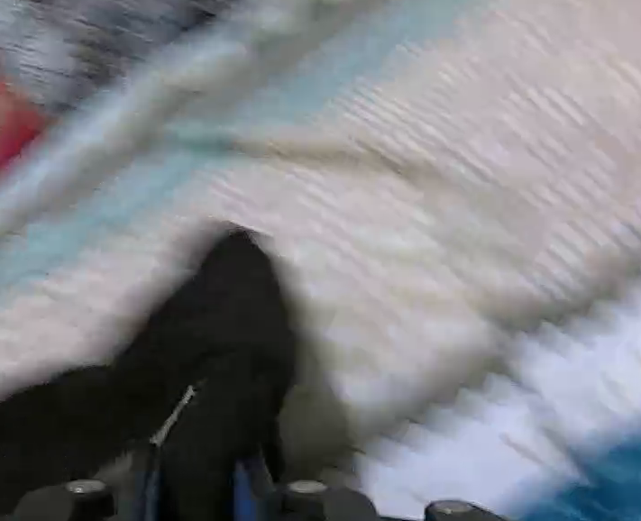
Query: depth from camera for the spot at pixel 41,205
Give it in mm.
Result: 432 mm
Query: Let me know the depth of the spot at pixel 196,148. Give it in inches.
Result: 13.9 in
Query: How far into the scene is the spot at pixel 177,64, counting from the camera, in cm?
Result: 51.2 cm
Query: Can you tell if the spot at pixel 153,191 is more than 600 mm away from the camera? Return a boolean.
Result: false
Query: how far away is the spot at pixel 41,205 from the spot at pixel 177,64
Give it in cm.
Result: 16.2 cm
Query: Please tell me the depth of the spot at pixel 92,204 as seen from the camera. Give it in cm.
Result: 37.4 cm
